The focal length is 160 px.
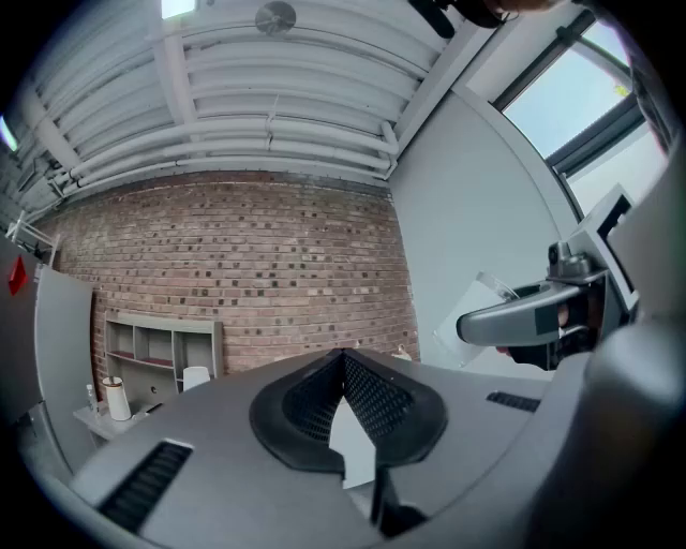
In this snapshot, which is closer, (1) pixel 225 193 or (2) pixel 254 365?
(2) pixel 254 365

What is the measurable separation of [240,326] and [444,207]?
155.6 cm

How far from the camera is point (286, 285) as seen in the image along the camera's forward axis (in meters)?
0.991

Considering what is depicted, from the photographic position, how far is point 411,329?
46.39 inches

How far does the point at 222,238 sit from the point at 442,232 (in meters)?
1.524

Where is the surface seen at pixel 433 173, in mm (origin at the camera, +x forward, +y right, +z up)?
(1062, 726, 782)

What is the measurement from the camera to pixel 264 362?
82.3 centimetres

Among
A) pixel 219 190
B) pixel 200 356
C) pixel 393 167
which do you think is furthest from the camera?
pixel 393 167

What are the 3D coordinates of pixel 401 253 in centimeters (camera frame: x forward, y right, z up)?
(135.3, 52.0, 16.1)

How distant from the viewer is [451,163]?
2.960 feet

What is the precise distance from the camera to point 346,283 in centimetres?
112.1

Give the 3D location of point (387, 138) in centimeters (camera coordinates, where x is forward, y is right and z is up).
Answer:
(115.0, 40.1, 116.4)

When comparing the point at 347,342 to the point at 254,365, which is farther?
the point at 347,342

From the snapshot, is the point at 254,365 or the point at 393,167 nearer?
the point at 254,365

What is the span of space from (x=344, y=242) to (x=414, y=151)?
43.35 inches

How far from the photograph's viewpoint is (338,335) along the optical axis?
1003 mm

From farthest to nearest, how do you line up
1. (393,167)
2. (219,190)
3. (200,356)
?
(393,167), (219,190), (200,356)

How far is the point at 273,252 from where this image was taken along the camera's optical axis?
3.356ft

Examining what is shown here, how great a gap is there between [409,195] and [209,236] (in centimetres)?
162.6

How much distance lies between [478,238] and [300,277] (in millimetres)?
1138

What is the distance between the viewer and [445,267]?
1011mm

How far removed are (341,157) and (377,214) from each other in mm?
580

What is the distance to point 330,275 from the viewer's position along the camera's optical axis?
43.41 inches
